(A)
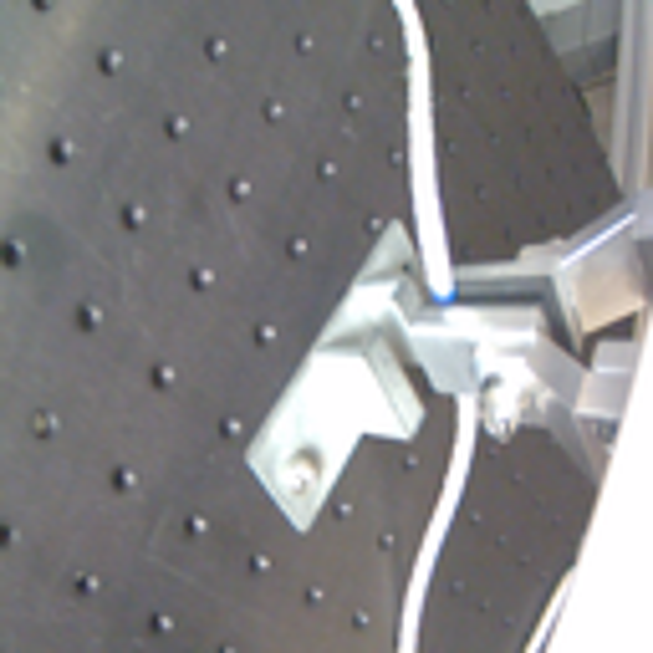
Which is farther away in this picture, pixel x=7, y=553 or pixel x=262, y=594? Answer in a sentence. Of the pair pixel x=7, y=553 and pixel x=262, y=594, the one farther out is pixel x=262, y=594.
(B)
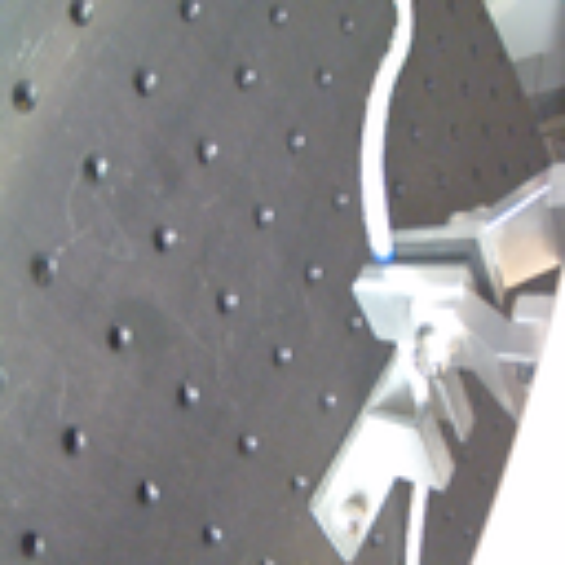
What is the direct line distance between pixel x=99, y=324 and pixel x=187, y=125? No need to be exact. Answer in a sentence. As the crow flies, pixel x=99, y=324 to pixel x=187, y=125 is 51 mm.
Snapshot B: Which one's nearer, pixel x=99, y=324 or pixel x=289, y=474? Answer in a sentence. Of the two, pixel x=99, y=324 and pixel x=289, y=474, the one nearest the camera is pixel x=99, y=324.
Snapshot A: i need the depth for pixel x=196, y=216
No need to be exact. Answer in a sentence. The z-distance from the camera to pixel x=196, y=216 is 158 mm.
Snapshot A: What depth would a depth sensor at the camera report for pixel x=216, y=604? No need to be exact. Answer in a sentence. The range from the camera to pixel x=216, y=604 is 159 mm.
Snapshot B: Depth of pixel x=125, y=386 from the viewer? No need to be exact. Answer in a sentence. Looking through the camera, pixel x=125, y=386 is about 125 mm away.
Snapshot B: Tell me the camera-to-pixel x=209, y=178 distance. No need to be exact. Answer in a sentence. Seen from the camera, pixel x=209, y=178 lies at a depth of 141 mm.
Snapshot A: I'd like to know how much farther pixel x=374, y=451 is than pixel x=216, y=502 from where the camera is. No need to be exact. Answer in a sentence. The depth gap between pixel x=216, y=502 and the farther pixel x=374, y=451 is 38 mm.
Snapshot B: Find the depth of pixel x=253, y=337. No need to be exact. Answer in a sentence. The distance between the lens and pixel x=253, y=337 is 150 mm.
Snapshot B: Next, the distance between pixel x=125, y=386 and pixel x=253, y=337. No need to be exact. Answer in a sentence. In the real scene, pixel x=125, y=386 and pixel x=253, y=337 are separated by 43 mm, point to point.
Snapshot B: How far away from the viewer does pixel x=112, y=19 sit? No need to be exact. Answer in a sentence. Looking through the camera, pixel x=112, y=19 is about 122 mm away.
